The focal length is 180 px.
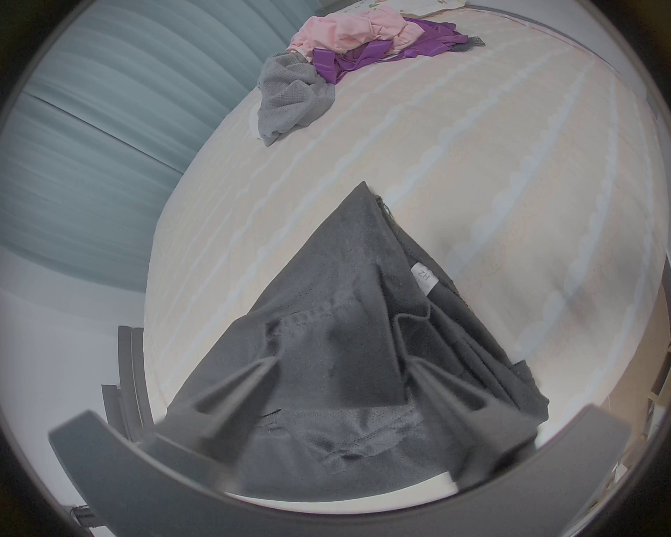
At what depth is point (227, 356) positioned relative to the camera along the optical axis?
203 mm

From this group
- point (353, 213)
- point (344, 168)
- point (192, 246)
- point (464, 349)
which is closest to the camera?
point (464, 349)

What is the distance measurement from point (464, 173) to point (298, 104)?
0.272 meters

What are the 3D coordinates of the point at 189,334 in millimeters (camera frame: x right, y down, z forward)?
(-280, 126, 280)

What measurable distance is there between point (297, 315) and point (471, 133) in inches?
9.60

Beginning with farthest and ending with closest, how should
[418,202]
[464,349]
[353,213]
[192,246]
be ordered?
[192,246] > [353,213] > [418,202] > [464,349]

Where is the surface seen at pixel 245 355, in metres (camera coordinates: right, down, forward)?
(-0.105, 0.101, 0.187)

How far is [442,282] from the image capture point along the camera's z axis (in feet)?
0.374

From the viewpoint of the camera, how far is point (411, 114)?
16.1 centimetres

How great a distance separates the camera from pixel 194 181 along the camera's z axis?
1.828 feet

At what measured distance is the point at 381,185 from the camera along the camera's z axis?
6.29 inches

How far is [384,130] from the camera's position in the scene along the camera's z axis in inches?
6.80

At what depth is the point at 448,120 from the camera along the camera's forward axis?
13.8 cm

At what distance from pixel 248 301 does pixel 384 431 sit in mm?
194

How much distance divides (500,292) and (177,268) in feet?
1.994

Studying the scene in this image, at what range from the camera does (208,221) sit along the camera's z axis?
0.340m

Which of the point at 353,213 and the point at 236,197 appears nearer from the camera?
the point at 353,213

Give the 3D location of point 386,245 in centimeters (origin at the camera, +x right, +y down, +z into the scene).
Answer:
(4.0, -1.8, 13.8)

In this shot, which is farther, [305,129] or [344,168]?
[305,129]

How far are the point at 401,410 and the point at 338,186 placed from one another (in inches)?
8.04

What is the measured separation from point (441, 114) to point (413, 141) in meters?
0.055

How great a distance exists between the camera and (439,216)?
129 mm

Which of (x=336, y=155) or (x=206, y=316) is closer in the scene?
(x=336, y=155)
